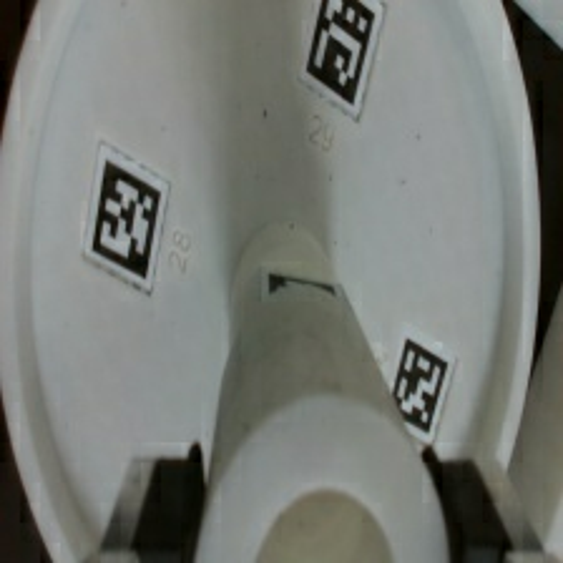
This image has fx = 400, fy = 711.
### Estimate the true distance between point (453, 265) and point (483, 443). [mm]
49 mm

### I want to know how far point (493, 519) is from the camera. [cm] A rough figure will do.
8 cm

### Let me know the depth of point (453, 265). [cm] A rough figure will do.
17 cm

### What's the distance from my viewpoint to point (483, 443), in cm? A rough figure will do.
18 cm

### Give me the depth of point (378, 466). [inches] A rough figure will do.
3 in

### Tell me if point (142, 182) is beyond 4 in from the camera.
yes

